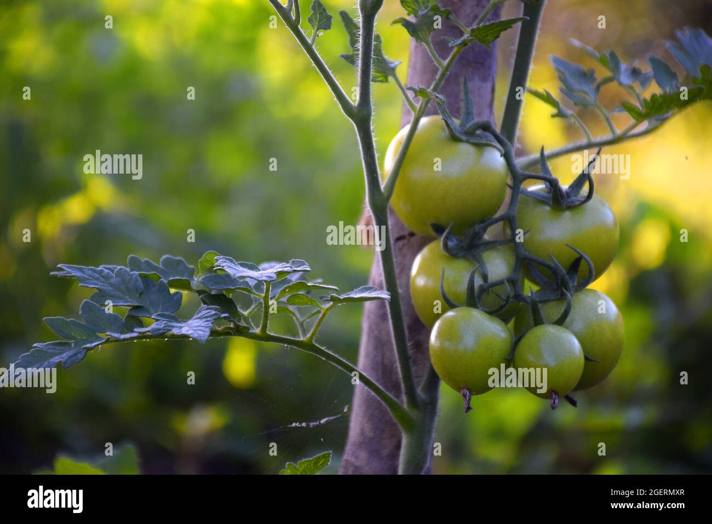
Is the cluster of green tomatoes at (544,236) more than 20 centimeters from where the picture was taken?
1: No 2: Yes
2
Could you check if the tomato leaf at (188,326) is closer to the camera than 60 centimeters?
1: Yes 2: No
1
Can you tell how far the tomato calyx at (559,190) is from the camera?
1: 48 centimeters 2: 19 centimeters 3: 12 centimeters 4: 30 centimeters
1
